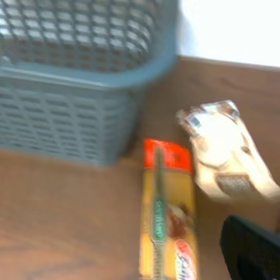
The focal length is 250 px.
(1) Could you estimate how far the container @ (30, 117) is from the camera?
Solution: 13.0 inches
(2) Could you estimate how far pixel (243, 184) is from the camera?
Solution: 19.8 inches
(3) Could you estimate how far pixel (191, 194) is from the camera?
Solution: 18.1 inches
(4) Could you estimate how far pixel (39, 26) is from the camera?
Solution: 19.3 inches
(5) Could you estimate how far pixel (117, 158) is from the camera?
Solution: 19.3 inches
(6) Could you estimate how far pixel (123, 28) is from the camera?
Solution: 18.8 inches
